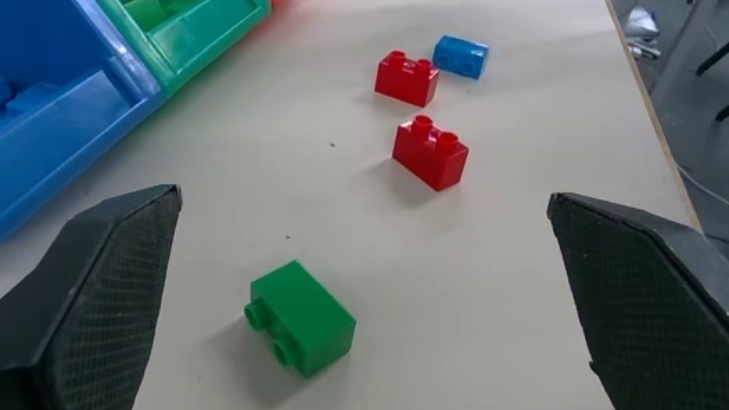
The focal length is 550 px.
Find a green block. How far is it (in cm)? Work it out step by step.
Location: (309, 328)
Opposite edges: (257, 280), (337, 359)
Size in the image = √((337 − 257)² + (359 − 280)²) = 112 px
Actual size ≈ 3.4 cm
Depth = focal length × actual size ÷ size in the image = 550 × 3.4 ÷ 112 = 16.7 cm
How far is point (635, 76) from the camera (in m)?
0.34
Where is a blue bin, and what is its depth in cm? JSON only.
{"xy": [14, 81], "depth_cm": 24.2}
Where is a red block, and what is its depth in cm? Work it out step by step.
Location: (427, 150)
Opposite edges: (399, 127), (461, 174)
Size in the image = √((461 − 399)² + (174 − 127)²) = 78 px
Actual size ≈ 3.4 cm
Depth = focal length × actual size ÷ size in the image = 550 × 3.4 ÷ 78 = 24.0 cm
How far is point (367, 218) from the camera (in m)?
0.22
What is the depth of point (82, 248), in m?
0.07
